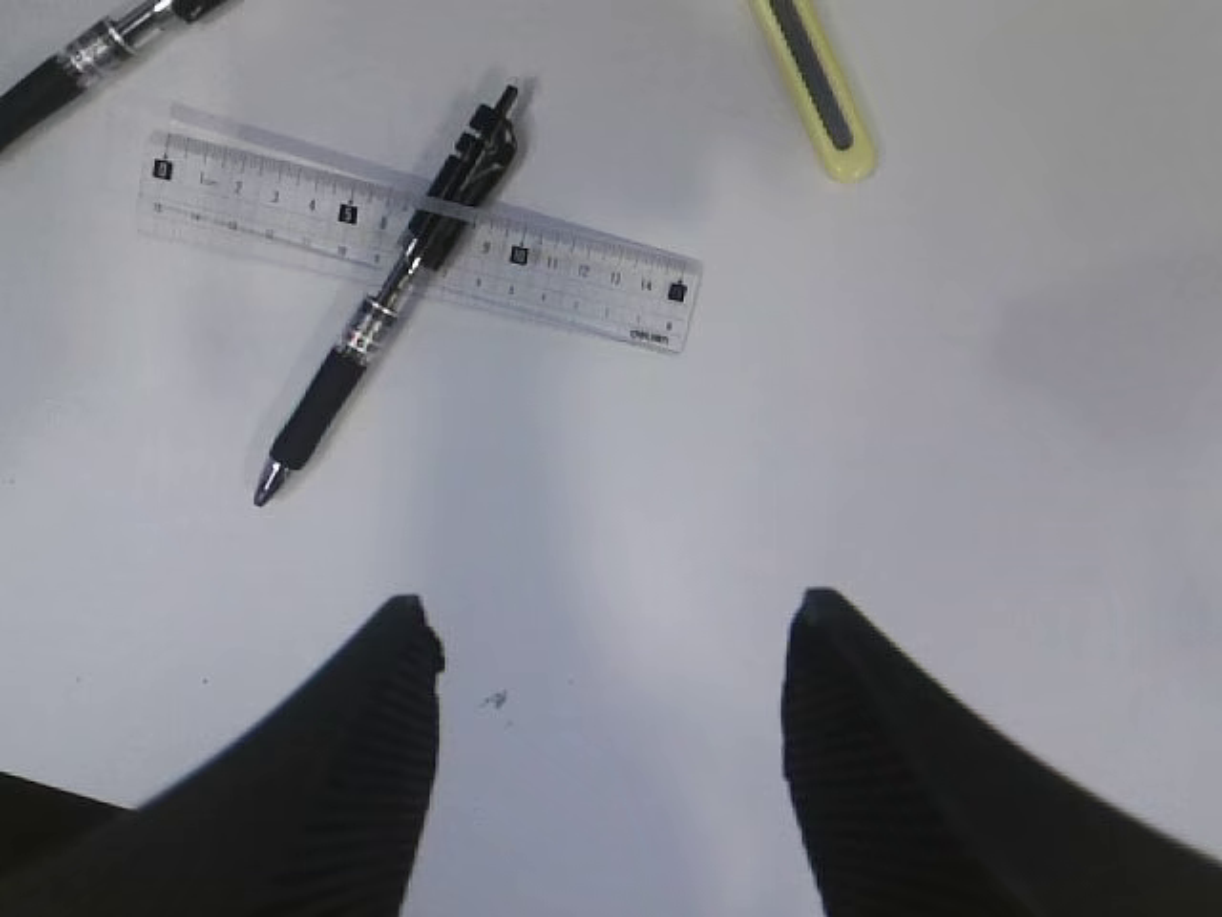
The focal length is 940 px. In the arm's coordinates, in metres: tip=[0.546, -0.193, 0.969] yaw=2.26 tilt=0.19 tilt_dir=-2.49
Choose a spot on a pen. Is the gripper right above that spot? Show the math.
Pen: pixel (485, 148)
Where the gripper would land: (590, 371)
Error right in the picture ≈ -0.031 m
Error up in the picture ≈ 0.067 m
Picture right, in the arm's axes = (cos(yaw), sin(yaw)) = (cos(2.26), sin(2.26)) = (-0.636, 0.772)
Picture up, in the arm's axes = (-sin(yaw), cos(yaw)) = (-0.772, -0.636)
Move = error right · picture right + error up · picture up = -0.031 · (-0.636, 0.772) + 0.067 · (-0.772, -0.636) = (-0.032, -0.067) m
Goal = tip + move = (0.546, -0.193) + (-0.032, -0.067) = (0.514, -0.260) m
Length of the move = √((-0.032)² + (-0.067)²) = 0.074 m
Lined up (within 0.02 m)? 0.074 ≥ 0.02, so no
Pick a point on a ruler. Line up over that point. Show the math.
Ruler: pixel (218, 195)
Where the gripper would land: (590, 371)
Error right in the picture ≈ -0.105 m
Error up in the picture ≈ 0.052 m
Picture right, in the arm's axes = (cos(yaw), sin(yaw)) = (cos(2.26), sin(2.26)) = (-0.636, 0.772)
Picture up, in the arm's axes = (-sin(yaw), cos(yaw)) = (-0.772, -0.636)
Move = error right · picture right + error up · picture up = -0.105 · (-0.636, 0.772) + 0.052 · (-0.772, -0.636) = (0.027, -0.114) m
Goal = tip + move = (0.546, -0.193) + (0.027, -0.114) = (0.573, -0.307) m
Length of the move = √(0.027² + (-0.114)²) = 0.117 m
Already lined up (within 0.02 m)? 0.117 ≥ 0.02, so no
